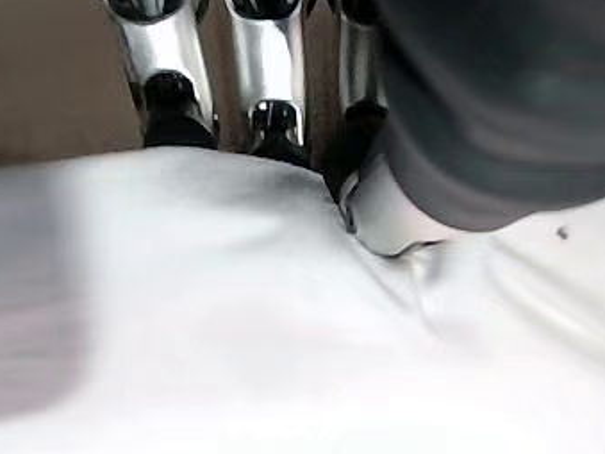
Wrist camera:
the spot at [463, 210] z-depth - 0.085 m
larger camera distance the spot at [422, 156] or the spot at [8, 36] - the spot at [8, 36]
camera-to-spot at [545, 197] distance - 0.078 m
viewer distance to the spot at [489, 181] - 0.077 m
